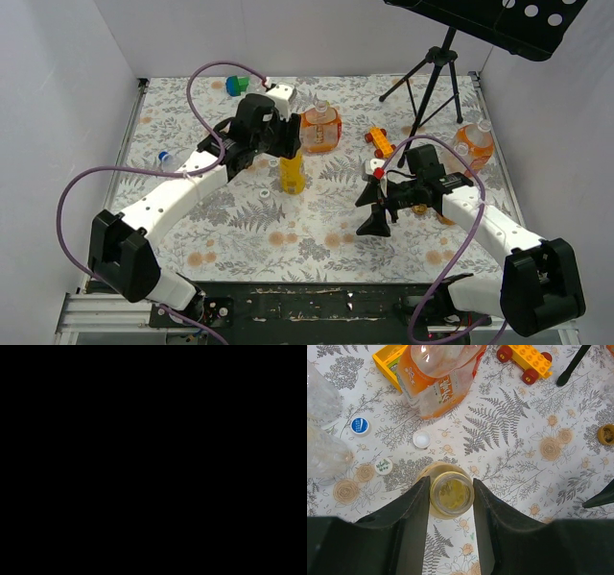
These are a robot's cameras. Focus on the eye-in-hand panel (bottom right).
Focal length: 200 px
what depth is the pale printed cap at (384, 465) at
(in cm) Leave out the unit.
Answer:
32.7
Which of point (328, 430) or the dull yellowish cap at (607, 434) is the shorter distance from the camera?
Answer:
point (328, 430)
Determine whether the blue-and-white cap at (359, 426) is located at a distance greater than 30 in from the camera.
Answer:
no
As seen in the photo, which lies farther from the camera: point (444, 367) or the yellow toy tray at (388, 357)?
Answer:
yellow toy tray at (388, 357)
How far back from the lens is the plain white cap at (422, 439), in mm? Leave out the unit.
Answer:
342
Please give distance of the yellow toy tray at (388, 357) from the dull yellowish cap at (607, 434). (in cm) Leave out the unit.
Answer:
44.0
